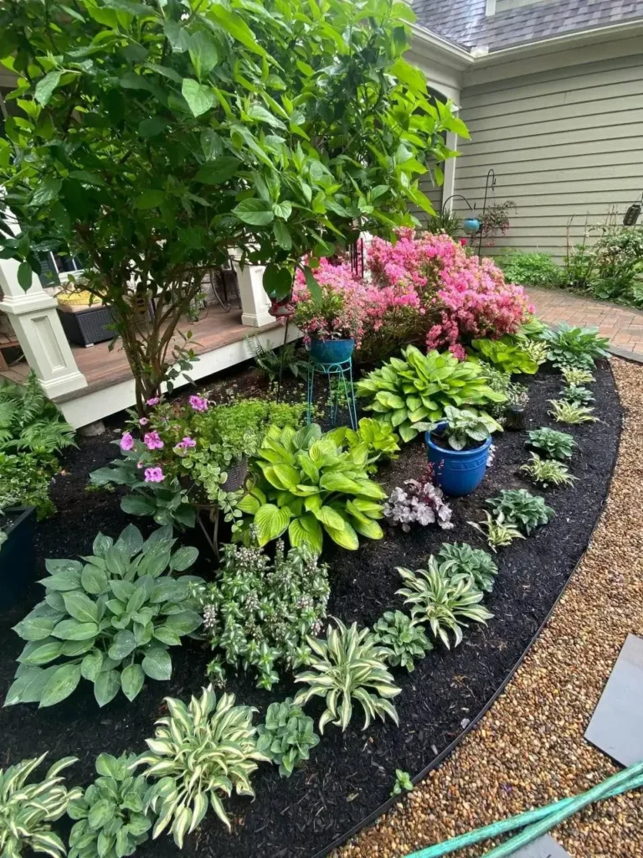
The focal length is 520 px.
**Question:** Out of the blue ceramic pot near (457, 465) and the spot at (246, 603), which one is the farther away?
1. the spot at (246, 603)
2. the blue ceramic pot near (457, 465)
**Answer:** 2

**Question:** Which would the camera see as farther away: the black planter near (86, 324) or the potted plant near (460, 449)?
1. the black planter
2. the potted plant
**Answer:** 1

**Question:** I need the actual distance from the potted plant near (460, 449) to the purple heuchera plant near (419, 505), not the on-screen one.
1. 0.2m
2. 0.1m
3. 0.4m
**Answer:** 3

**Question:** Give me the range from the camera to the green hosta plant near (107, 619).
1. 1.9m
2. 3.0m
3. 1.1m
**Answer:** 1

